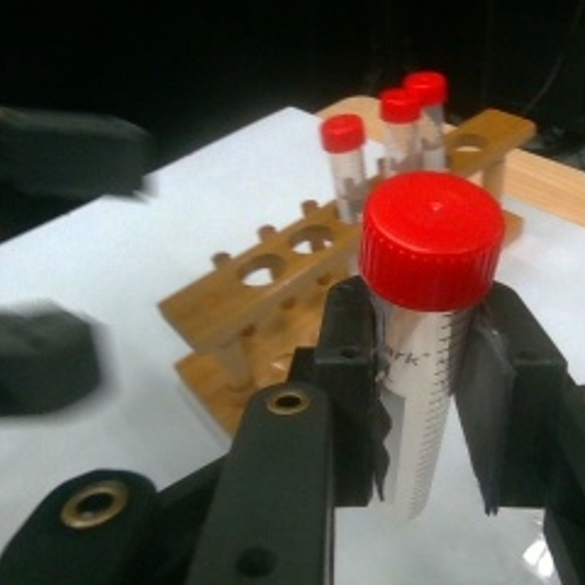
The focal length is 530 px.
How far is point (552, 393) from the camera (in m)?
0.071
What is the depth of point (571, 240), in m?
0.369
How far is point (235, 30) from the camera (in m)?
1.191
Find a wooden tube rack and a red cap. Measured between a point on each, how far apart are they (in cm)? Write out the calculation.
Wooden tube rack: at (244, 313), depth ≈ 22.6 cm
Red cap: at (432, 220), depth ≈ 6.3 cm
Gap across the image ≈ 6.2 cm
Depth gap = 22.6 - 6.3 = 16.3 cm
Distance = √(gap across the image² + depth gap²) = √(6.2² + 16.3²) = 17.4 cm
